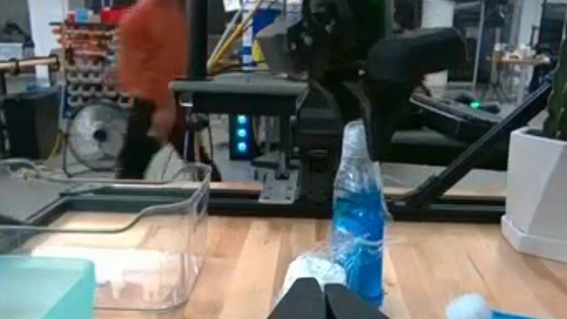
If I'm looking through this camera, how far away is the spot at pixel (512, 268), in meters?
0.650m
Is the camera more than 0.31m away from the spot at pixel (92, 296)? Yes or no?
yes
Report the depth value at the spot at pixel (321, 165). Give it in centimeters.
82.2cm
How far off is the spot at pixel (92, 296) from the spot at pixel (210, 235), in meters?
0.307m
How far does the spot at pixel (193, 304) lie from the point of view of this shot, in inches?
21.4in
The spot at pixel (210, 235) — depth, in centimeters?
74.8cm
